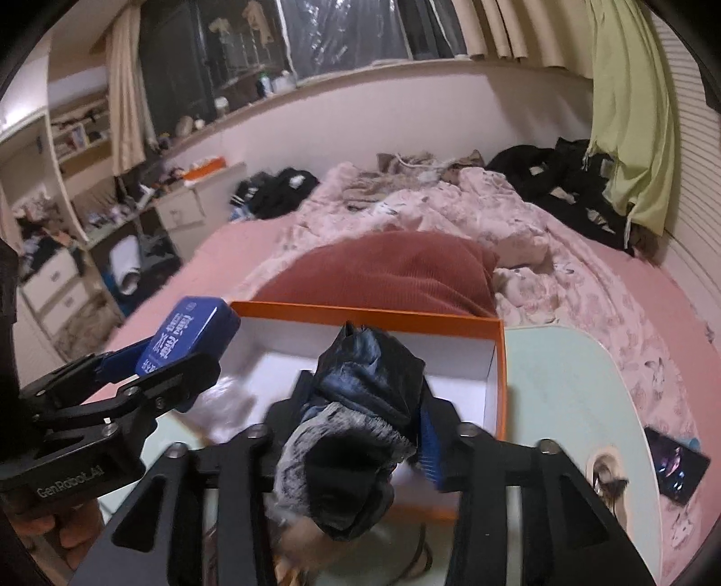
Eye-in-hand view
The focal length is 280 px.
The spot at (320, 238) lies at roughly 80.7 centimetres from the camera.
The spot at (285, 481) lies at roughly 6.2 centimetres from the camera.
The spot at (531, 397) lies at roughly 18.5 centimetres from the camera.
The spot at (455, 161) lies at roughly 96.1 centimetres from the camera.
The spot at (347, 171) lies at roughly 108.4 centimetres from the camera.
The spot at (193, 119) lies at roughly 123.8 centimetres from the camera.
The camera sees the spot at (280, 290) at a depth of 33.6 centimetres.
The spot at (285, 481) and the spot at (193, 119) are 201.0 centimetres apart.
